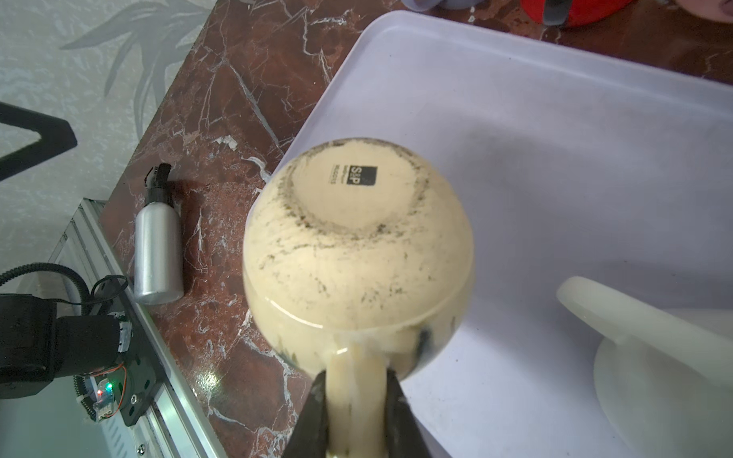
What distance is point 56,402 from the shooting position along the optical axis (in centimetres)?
37.4

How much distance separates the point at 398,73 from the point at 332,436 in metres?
0.276

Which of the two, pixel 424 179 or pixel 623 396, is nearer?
pixel 424 179

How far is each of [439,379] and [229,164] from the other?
0.326m

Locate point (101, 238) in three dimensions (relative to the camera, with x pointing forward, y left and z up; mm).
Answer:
(430, 447, -14)

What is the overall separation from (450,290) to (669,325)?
0.090 metres

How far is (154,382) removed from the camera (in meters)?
0.293

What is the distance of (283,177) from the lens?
0.340 feet

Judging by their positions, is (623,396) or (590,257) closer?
(623,396)

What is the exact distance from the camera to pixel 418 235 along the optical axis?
86 millimetres

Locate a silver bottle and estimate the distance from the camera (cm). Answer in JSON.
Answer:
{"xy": [158, 245], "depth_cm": 30.7}

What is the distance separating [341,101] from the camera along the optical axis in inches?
11.24

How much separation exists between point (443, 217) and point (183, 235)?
0.369m

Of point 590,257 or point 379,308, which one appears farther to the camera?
point 590,257

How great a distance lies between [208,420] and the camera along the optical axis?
26.6 cm

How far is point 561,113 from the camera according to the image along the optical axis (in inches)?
7.98

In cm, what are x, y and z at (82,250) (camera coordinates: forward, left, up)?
(44.6, 50.0, -3.6)

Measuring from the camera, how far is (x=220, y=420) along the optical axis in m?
0.261
